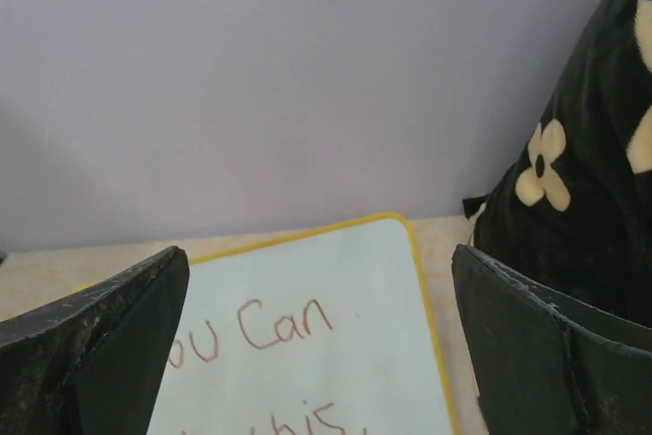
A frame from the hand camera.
The distance between the lens and the pillow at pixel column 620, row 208 is 0.388 m.
The gripper's remaining advance to be level with the board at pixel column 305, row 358 is 0.078 m.
To grasp the board, the jaws have to slide left.
Relative to the jaws, the side-to-side position of the pillow is 0.262 m to the right.
